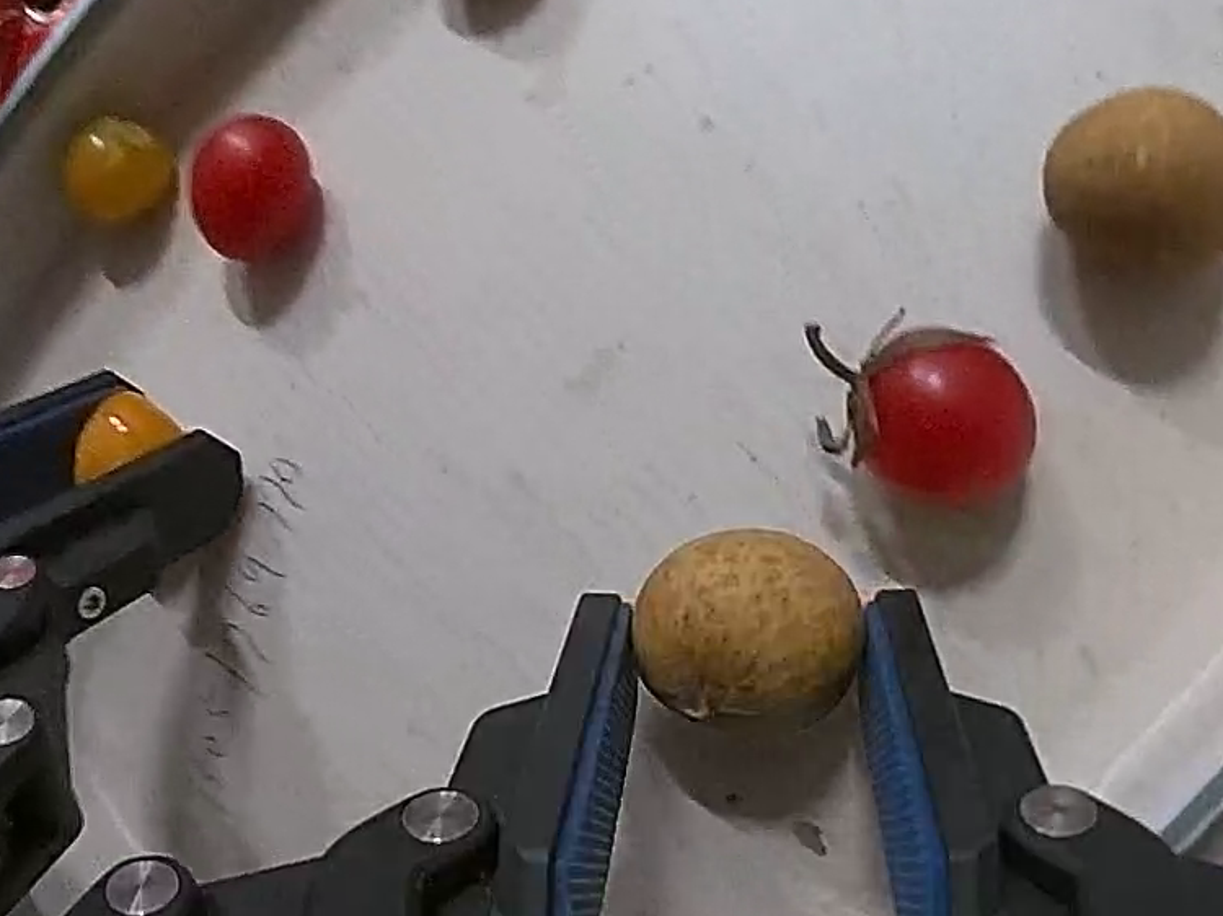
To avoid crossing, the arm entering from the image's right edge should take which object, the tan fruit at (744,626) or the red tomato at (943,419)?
the red tomato
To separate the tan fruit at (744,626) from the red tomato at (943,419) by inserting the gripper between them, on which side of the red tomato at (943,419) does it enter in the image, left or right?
left
